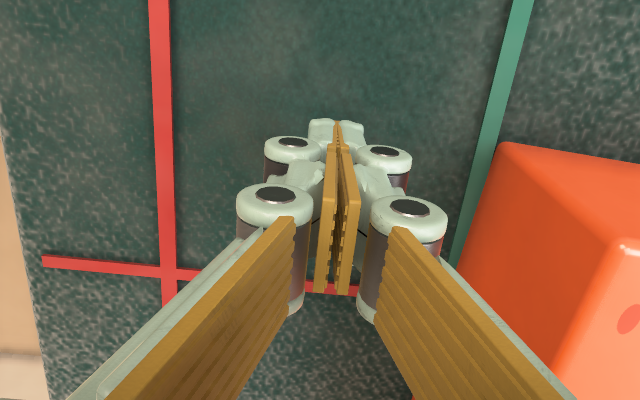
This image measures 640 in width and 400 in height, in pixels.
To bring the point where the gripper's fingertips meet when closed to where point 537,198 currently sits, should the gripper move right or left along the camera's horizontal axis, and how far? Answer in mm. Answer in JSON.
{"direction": "right", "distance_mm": 91}

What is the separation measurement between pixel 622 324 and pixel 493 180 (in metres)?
0.107

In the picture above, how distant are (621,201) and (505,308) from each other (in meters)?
0.068

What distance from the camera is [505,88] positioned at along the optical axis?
24.3 cm

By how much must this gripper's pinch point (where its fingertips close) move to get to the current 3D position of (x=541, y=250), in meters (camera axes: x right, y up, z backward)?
(0.088, -0.035, 0.006)

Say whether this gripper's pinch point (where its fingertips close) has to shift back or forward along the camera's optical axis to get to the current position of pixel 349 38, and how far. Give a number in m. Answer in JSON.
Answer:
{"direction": "forward", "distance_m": 0.039}

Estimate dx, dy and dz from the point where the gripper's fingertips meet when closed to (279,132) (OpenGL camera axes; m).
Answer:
(-0.029, 0.024, -0.060)

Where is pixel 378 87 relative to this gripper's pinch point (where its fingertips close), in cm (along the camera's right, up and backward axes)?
(2.6, 4.7, -4.9)

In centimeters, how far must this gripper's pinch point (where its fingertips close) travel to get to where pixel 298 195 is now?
7.6

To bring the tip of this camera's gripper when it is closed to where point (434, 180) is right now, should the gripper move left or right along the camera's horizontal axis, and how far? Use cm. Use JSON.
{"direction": "right", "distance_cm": 6.1}

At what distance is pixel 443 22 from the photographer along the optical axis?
0.235m

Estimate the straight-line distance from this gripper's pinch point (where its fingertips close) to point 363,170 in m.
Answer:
0.047

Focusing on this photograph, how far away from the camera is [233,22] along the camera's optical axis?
0.236 metres

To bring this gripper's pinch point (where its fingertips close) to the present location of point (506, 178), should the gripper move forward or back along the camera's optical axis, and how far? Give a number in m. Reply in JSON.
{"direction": "forward", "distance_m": 0.038}

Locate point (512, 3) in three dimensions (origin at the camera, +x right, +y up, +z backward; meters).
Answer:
(0.095, 0.097, -0.227)

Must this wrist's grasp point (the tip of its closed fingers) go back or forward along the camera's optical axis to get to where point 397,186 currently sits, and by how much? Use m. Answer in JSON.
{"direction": "back", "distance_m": 0.033}

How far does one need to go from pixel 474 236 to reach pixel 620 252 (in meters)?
0.116

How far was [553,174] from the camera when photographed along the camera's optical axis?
208mm

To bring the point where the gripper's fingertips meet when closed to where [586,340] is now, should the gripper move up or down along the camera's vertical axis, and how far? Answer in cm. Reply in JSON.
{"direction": "down", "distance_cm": 6.4}

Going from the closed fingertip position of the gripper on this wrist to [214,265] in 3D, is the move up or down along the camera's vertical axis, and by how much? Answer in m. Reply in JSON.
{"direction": "down", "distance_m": 0.029}
